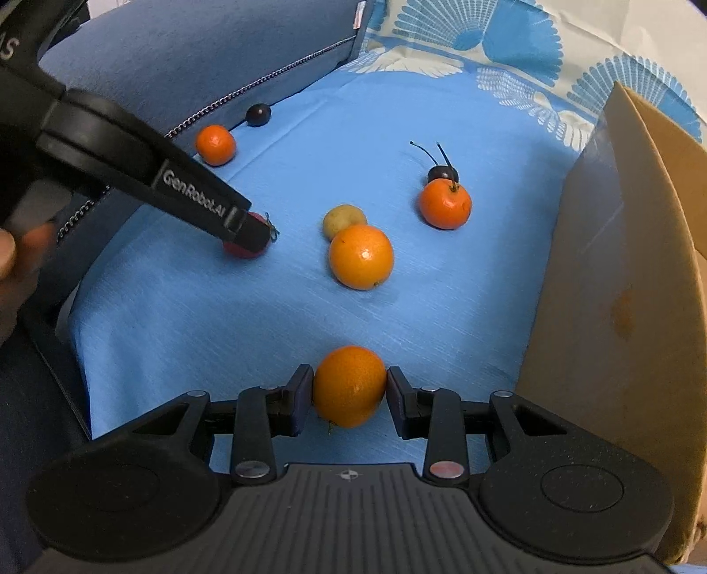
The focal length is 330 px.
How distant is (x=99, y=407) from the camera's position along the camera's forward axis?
15.2 centimetres

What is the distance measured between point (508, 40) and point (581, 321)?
18.81 inches

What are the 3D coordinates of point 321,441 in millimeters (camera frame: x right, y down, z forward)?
(-15, 74, 159)

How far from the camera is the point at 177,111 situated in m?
0.232

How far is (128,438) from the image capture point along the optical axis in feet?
0.189

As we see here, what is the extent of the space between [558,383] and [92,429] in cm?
25.9

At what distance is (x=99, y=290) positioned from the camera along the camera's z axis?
19.4 centimetres

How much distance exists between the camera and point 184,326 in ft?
0.613

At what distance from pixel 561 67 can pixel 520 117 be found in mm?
157

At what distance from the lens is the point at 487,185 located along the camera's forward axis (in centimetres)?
26.7

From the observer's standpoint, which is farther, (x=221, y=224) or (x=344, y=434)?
(x=344, y=434)

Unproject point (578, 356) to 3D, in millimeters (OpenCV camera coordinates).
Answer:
(100, 26, 118)

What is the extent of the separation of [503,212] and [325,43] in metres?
0.339

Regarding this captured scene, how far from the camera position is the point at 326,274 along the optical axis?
0.689 feet

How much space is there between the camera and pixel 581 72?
31.7 cm

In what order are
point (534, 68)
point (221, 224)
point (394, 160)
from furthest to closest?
point (534, 68) → point (394, 160) → point (221, 224)

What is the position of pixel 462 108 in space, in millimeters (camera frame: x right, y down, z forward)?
(134, -225, 331)

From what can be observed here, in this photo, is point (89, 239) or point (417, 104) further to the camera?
point (417, 104)

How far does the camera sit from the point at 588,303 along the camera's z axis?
13.0 cm

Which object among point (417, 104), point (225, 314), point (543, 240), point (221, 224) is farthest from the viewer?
point (417, 104)

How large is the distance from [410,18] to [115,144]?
0.541 m

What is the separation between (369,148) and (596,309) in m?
0.237

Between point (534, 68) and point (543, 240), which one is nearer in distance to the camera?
point (543, 240)
